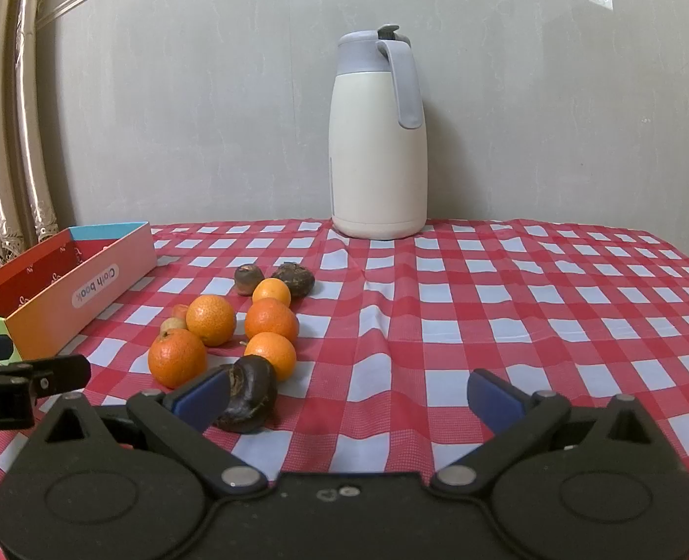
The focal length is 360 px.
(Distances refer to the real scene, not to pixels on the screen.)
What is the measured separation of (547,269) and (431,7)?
0.417m

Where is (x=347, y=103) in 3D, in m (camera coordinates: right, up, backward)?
(0.003, 0.209, -0.399)

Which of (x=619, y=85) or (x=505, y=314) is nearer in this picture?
(x=505, y=314)

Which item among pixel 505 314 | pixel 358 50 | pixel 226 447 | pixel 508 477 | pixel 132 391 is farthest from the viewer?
pixel 358 50

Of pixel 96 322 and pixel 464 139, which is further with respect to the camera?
pixel 464 139

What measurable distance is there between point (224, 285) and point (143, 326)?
9.7cm

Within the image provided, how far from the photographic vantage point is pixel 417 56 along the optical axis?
0.469 m

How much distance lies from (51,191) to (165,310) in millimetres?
675

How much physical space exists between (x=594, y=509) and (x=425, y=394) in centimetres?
17.6

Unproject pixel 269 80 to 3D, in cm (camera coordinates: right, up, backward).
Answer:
(-12.1, 31.8, -51.4)

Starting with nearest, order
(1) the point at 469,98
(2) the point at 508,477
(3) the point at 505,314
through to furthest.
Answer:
(2) the point at 508,477, (3) the point at 505,314, (1) the point at 469,98

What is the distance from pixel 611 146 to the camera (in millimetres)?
465

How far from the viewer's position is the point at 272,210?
0.609m

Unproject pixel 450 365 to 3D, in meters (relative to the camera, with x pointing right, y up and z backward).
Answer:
(0.072, -0.057, -0.236)

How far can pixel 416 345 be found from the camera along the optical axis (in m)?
0.258

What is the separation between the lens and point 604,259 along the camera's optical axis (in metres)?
0.377

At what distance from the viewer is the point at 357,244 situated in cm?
44.8

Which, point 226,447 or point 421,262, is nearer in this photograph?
point 226,447

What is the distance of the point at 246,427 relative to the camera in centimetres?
18.2

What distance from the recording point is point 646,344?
0.222m

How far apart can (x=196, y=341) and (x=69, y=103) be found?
74.2 cm

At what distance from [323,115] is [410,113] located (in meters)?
0.225

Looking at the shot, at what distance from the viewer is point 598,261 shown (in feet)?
1.219
